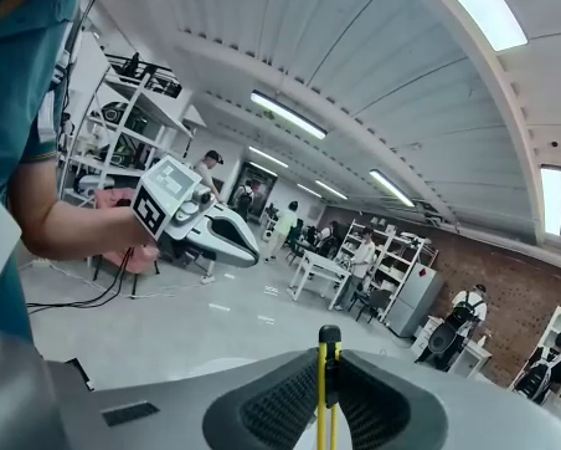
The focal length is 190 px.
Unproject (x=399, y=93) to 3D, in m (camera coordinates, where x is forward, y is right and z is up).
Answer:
(1.727, 1.257, 1.606)

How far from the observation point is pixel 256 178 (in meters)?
5.958

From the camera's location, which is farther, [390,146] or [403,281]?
[403,281]

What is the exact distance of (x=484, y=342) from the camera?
1.684m

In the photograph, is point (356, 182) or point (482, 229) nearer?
point (482, 229)

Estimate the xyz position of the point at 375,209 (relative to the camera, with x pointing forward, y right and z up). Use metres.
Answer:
(5.636, 3.058, 0.587)

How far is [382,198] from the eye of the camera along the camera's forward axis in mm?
5000

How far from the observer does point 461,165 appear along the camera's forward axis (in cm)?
198.1

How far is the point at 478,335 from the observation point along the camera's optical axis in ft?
6.123

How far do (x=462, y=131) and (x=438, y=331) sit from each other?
9.491 ft

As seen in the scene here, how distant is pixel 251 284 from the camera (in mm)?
3390

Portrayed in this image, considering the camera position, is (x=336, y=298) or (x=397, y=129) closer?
(x=397, y=129)

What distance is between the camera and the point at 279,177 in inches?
237.45

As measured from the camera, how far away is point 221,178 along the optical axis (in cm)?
628.8

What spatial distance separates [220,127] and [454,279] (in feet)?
25.514

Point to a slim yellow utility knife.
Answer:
(327, 415)

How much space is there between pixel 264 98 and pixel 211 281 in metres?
2.934

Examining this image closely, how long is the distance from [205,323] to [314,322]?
1.725m
